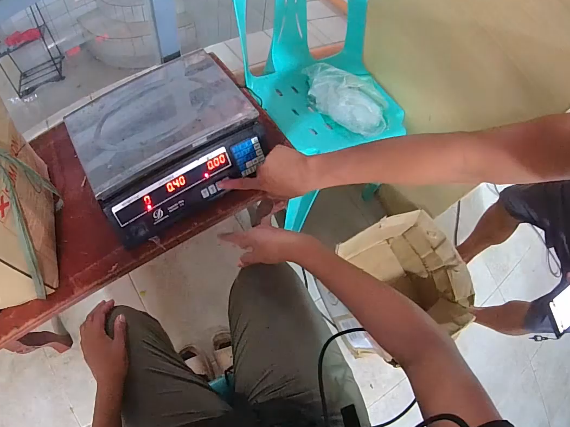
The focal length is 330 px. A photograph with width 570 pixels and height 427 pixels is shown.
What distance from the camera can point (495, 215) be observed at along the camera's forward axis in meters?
0.84

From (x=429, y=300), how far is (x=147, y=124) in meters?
0.98

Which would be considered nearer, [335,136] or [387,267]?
[335,136]

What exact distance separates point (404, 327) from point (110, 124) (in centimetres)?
60.4

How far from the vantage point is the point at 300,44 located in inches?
34.22

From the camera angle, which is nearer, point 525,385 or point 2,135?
point 2,135

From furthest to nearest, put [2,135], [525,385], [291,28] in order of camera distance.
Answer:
[525,385]
[291,28]
[2,135]

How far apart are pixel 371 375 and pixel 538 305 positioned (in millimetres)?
580

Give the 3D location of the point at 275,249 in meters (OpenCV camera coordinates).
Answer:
(-0.013, 0.050, 0.463)

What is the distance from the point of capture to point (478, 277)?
3.995ft

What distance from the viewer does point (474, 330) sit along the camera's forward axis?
44.90 inches

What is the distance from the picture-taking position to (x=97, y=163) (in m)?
0.53

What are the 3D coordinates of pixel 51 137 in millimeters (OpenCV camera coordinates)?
(-569, -209, 667)

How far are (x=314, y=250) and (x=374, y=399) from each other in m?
0.81

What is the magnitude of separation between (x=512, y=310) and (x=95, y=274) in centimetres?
103.6

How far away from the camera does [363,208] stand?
1.21 meters

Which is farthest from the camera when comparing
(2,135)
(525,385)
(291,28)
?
(525,385)

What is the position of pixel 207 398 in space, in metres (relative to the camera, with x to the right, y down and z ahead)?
(-0.122, 0.304, 0.477)

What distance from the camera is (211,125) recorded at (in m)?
0.60

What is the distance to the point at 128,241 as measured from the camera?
57.3 centimetres

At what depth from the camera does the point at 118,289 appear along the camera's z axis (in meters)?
0.96

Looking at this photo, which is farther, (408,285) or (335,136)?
(408,285)

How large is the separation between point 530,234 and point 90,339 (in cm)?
178.5
